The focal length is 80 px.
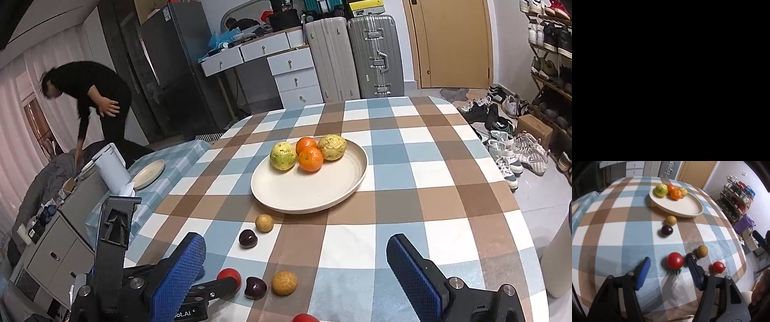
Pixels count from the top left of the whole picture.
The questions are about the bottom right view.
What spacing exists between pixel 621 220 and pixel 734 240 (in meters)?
0.495

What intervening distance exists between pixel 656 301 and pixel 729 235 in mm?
399

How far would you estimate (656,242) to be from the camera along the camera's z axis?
175mm

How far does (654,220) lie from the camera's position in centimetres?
21.1

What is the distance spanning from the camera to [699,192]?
50.1cm

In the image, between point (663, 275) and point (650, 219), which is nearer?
point (663, 275)

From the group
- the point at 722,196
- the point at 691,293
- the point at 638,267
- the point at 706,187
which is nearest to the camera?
the point at 638,267

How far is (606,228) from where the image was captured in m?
0.154

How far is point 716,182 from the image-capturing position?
1632 mm

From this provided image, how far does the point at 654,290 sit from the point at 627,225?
17.0 cm

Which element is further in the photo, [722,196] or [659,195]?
[722,196]

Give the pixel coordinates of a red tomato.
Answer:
(675,260)

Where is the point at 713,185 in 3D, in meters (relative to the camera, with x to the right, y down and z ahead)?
(1.509, -1.842, 1.824)

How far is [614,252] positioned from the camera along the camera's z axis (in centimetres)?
13.2

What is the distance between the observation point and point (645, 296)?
107mm

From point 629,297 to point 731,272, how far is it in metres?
0.294

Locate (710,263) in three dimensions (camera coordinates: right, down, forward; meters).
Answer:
(0.112, 0.067, 0.178)

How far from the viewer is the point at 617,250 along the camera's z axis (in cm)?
13.6
